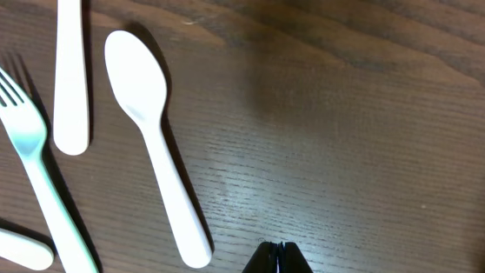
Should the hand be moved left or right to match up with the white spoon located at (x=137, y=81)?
Left.

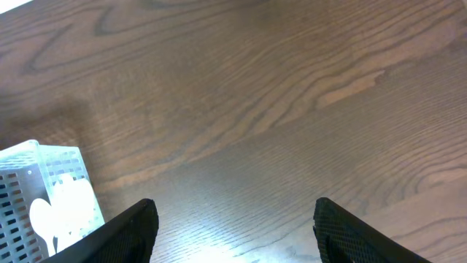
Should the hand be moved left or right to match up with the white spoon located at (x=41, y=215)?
Left.

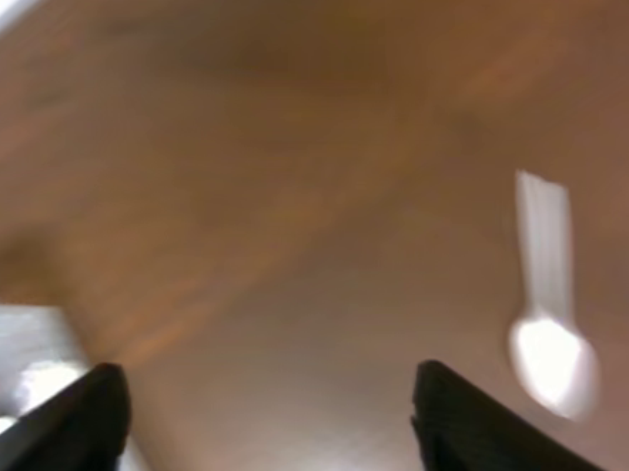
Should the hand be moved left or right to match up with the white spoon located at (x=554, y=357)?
Right.

